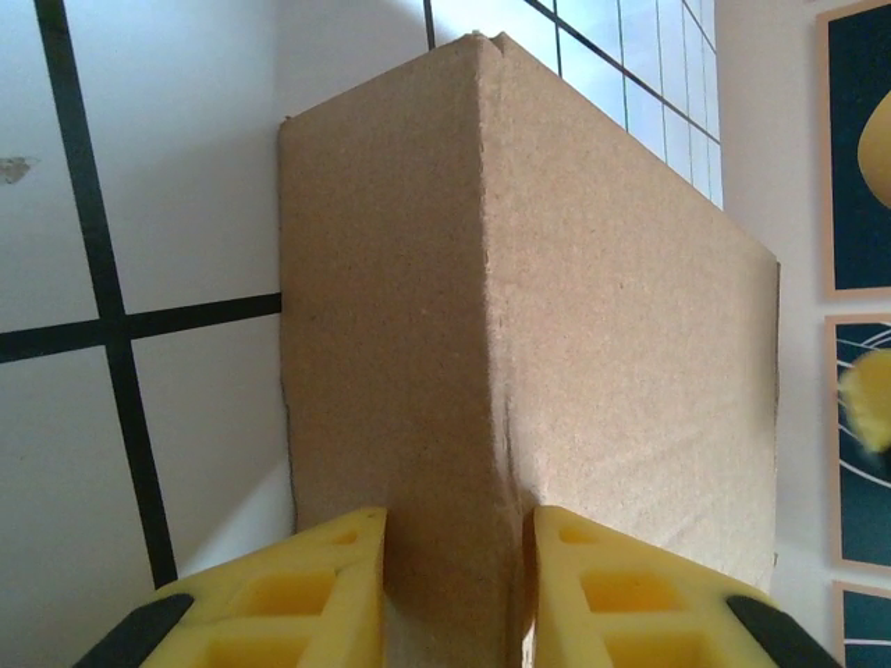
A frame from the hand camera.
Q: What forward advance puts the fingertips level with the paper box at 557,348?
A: 0.8 in.
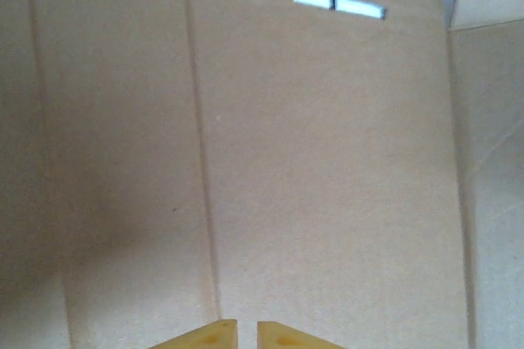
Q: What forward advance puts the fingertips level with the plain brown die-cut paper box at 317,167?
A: 3.4 in.
